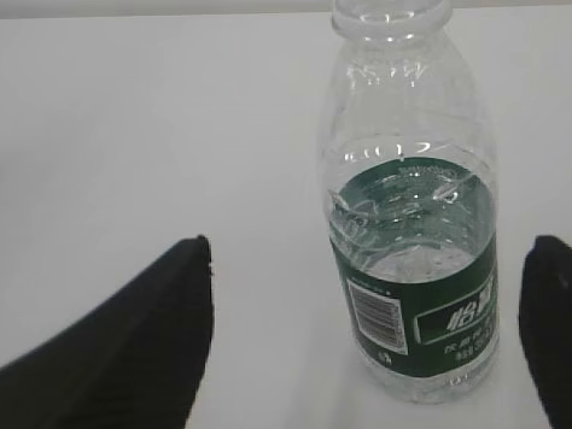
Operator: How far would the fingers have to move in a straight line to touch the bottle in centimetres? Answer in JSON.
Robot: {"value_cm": 5.9}
